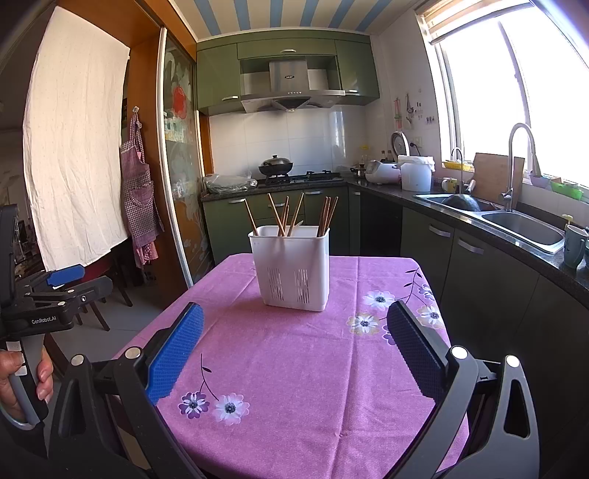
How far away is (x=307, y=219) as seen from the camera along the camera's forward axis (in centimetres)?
198.7

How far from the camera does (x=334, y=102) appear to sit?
1.96 metres

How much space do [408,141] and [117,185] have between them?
225.4cm

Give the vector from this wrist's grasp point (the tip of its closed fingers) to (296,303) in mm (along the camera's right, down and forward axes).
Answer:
(7, 84, 312)

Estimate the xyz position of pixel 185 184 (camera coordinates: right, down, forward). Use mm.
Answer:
(-821, -448, 1568)

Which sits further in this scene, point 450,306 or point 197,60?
point 197,60

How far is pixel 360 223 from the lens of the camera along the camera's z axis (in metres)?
1.72

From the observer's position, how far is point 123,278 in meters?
1.95

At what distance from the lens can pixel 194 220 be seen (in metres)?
1.70

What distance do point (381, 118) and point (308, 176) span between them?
0.97 metres

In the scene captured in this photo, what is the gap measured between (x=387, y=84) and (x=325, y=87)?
703 mm

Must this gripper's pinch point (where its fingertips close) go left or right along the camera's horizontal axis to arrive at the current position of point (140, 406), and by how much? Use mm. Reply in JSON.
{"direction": "left", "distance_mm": 47}

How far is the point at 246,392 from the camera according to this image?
0.27 m

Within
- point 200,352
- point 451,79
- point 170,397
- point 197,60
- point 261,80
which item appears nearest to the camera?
point 170,397

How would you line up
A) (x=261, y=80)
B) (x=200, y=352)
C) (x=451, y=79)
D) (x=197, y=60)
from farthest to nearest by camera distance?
(x=261, y=80) > (x=197, y=60) > (x=451, y=79) > (x=200, y=352)

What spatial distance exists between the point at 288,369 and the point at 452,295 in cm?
76.1

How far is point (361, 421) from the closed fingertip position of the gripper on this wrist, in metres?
0.21

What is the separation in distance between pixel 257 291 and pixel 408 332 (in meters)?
0.47

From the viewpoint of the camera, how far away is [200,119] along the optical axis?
1.85m

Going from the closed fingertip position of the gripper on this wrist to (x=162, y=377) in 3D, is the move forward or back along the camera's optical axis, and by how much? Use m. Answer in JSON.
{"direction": "back", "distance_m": 0.060}

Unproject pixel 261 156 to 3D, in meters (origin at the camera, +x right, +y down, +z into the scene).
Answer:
(-0.328, -0.912, 2.266)

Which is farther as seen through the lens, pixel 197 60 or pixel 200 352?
pixel 197 60

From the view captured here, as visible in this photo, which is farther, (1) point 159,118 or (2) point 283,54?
(2) point 283,54

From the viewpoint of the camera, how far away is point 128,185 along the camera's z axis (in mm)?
1124

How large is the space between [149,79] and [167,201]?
34.73 inches

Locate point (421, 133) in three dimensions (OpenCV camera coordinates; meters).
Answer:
(1.036, -0.876, 1.453)

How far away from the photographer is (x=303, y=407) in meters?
0.24
